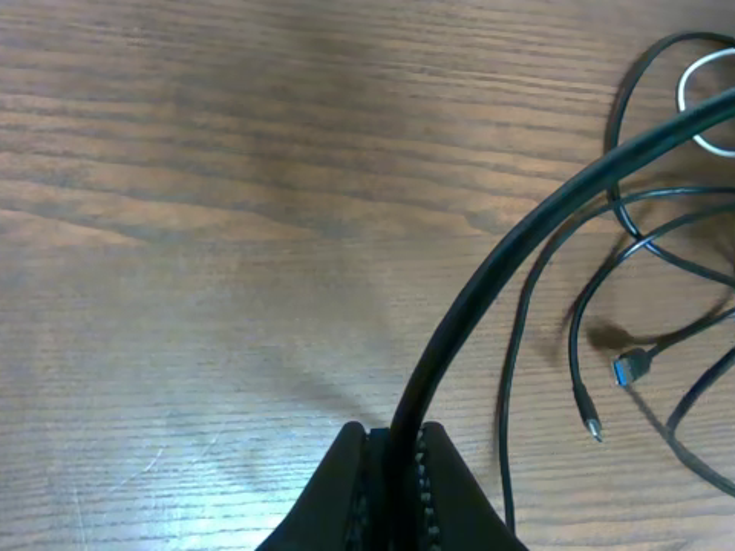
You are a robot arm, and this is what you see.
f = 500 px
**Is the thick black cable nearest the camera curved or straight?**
Curved

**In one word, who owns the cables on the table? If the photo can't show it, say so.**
Unknown

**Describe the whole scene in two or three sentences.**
A brown wood-grain surface fills the view, with dark cables looping across its right side and a thin pale loop near the upper right corner. A thick black cable arches up from between dark gripper fingers at the bottom edge. The left side of the surface is clear of objects.

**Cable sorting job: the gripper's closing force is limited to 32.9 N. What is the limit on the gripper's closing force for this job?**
32.9 N

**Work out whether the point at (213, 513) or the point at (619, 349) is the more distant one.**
the point at (619, 349)

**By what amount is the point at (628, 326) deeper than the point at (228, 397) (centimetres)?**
3.8 centimetres

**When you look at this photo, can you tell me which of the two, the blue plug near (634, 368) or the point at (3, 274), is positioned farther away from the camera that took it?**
the blue plug near (634, 368)

